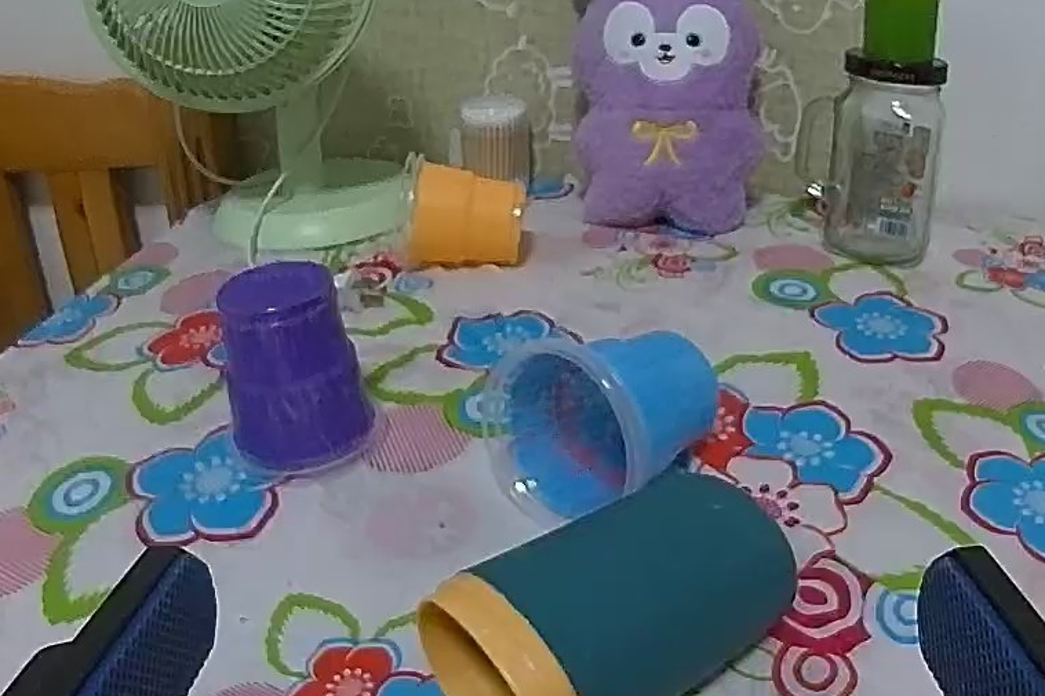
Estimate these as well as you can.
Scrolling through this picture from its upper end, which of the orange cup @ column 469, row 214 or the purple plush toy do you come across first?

the purple plush toy

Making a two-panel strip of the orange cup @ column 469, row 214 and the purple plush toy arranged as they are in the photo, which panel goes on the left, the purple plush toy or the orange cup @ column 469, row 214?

the orange cup

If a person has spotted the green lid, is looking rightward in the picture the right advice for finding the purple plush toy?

no

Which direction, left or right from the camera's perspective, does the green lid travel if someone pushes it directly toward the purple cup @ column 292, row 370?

left

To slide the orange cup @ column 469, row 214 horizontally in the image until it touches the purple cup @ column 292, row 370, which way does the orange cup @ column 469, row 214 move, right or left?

left

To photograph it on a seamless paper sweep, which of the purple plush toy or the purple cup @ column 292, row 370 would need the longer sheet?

the purple plush toy

